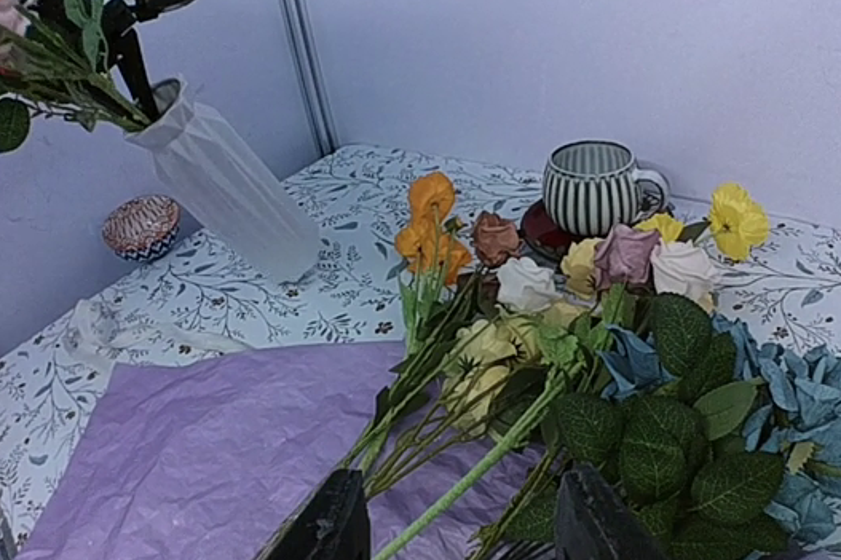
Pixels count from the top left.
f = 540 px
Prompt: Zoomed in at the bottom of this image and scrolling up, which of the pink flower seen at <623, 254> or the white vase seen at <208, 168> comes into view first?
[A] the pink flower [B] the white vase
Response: [A]

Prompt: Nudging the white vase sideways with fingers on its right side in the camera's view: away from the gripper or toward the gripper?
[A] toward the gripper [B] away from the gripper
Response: [B]

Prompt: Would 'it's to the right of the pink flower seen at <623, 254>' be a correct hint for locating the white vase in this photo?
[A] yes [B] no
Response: [B]

